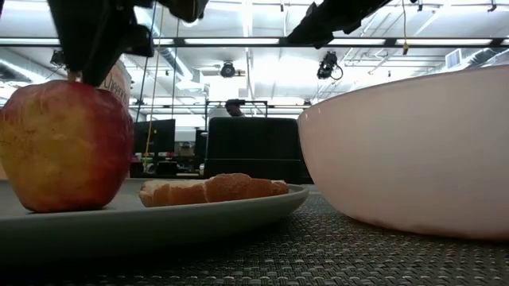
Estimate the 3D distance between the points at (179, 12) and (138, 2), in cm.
3.9
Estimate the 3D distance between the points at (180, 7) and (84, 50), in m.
0.103
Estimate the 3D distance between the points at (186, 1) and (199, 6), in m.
0.013
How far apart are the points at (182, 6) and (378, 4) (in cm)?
21.1
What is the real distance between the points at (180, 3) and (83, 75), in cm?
10.8
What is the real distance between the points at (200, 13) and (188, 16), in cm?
1.7
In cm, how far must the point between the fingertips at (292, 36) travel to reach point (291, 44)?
1.4
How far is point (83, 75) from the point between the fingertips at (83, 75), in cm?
1.7
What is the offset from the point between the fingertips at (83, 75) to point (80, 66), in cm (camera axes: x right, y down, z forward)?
0.8, -0.2, -1.6
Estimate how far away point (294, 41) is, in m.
0.353
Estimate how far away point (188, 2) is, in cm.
23.7
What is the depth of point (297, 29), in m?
0.322
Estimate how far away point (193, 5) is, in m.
0.236
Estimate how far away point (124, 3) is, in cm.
23.8
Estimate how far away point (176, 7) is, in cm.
25.0
